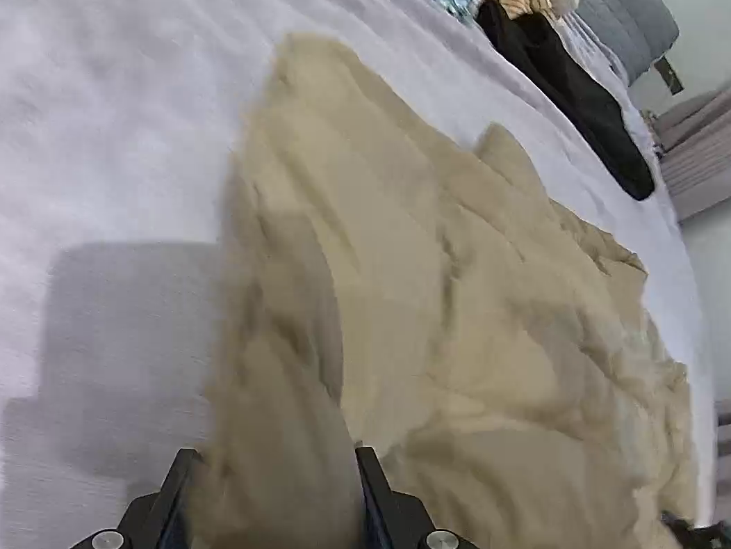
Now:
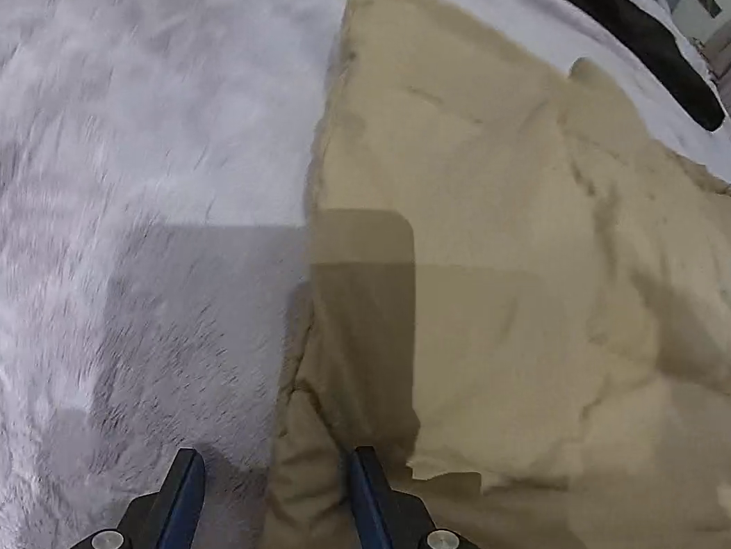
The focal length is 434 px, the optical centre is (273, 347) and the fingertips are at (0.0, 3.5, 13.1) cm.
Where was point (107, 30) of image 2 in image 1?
[57, 49]
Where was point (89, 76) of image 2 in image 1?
[32, 95]
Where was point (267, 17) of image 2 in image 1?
[199, 56]
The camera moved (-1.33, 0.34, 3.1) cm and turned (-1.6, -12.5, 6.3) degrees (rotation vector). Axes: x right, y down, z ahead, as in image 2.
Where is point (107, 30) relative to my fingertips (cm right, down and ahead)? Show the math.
In image 1: (57, 49)
Lens distortion: too large to triangulate
Depth by eye ≈ 17.0 cm
Right of the camera ≈ -8.7 cm
Down from the camera ≈ -16.6 cm
Offset = (right, down, depth) - fingertips = (-8.7, -16.6, 17.0) - (0.0, 3.5, 13.1) = (-8.7, -20.1, 3.9) cm
Between the fingers? no
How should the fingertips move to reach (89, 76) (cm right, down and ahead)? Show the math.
In image 1: (32, 95)
Lens distortion: too large to triangulate
Depth by eye ≈ 15.8 cm
Right of the camera ≈ -8.5 cm
Down from the camera ≈ -12.4 cm
Offset = (right, down, depth) - fingertips = (-8.5, -12.4, 15.8) - (0.0, 3.5, 13.1) = (-8.5, -15.9, 2.7) cm
Between the fingers? no
